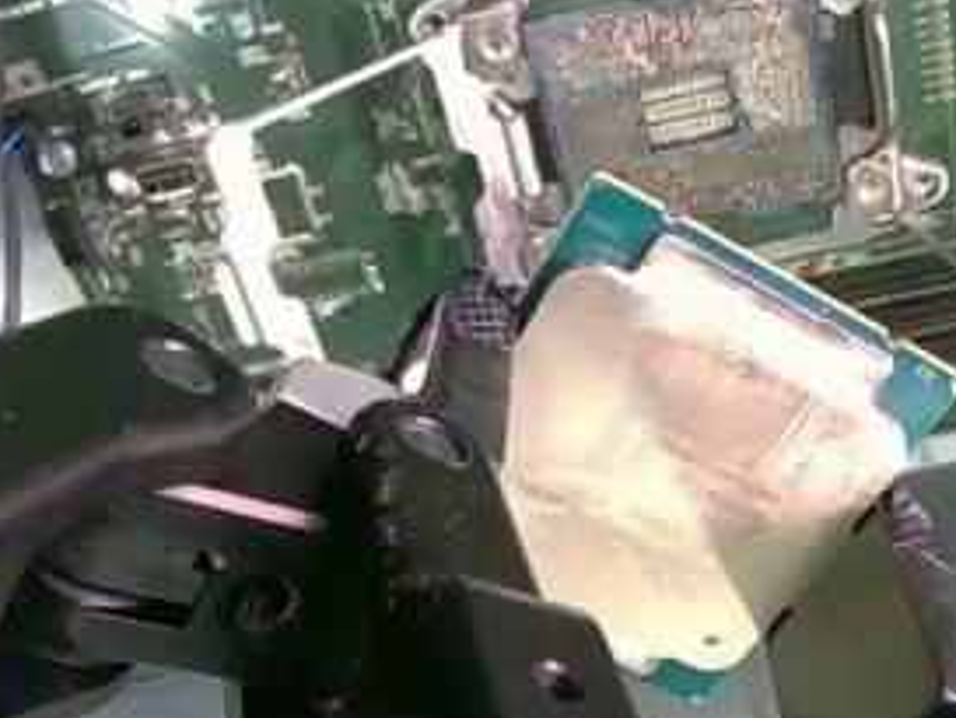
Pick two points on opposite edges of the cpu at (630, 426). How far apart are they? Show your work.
Physical span ≈ 3.8 cm
Edge pixels: (513, 359), (832, 541)
Apparent span = √((832 - 513)² + (541 - 359)²) = 367 px
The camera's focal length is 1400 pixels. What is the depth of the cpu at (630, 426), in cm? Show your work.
Depth = focal length · physical span / apparent span = 1400 · 3.8 / 367 = 14.5 cm
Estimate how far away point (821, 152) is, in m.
0.29
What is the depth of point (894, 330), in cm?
31.8
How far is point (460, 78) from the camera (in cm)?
27.8
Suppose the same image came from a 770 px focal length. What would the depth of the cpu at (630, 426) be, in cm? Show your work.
Depth = focal length · physical span / apparent span = 770 · 3.8 / 367 = 8.0 cm
